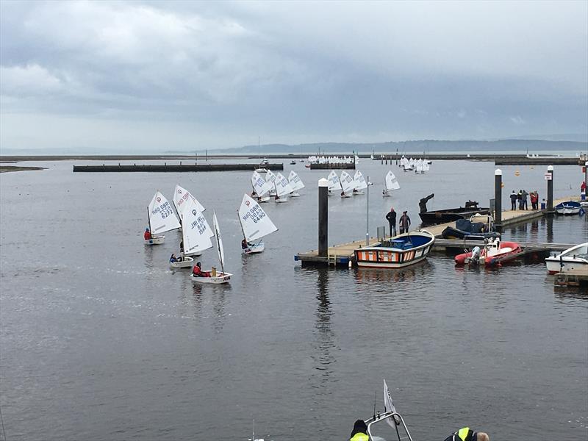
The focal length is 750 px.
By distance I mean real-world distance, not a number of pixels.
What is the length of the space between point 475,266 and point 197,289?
17220 mm

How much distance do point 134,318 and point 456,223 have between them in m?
27.7

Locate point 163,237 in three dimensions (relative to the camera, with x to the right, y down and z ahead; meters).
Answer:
(-10.95, 1.45, 62.81)

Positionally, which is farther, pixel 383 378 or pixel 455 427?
pixel 383 378

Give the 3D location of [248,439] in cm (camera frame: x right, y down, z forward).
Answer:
(-124, 602, 2055)

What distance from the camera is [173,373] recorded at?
27.2 m

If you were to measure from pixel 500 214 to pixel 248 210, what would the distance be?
860 inches

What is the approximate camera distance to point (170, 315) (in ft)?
118

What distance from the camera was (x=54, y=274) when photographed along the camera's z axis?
49.0m

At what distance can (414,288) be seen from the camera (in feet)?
132

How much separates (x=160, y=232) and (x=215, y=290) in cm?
2295

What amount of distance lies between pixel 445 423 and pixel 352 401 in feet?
10.6

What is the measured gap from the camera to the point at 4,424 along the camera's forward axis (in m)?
23.2

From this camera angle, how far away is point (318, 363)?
27875 mm

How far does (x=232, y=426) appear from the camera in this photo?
22.6m

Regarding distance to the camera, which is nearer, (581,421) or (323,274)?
(581,421)

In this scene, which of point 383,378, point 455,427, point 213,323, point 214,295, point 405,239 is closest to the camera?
point 455,427

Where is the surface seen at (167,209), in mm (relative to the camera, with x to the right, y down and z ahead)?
(-10547, -887, 62250)

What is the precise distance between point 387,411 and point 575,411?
8.56 meters

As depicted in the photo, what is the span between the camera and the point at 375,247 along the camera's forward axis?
150ft

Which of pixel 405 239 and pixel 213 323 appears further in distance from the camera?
pixel 405 239

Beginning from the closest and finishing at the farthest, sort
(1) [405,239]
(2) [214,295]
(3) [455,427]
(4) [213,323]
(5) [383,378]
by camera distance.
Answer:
(3) [455,427] → (5) [383,378] → (4) [213,323] → (2) [214,295] → (1) [405,239]

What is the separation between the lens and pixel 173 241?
64000 millimetres
